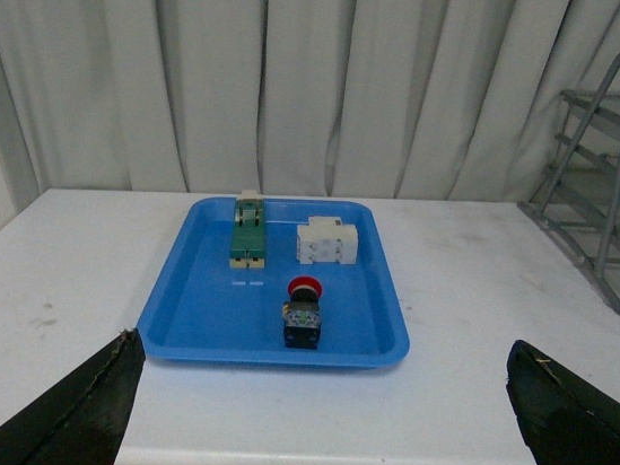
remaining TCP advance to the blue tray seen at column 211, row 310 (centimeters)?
32.3 centimeters
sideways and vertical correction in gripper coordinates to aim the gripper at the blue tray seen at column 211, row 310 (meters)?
0.082 meters to the left, then 0.252 meters down
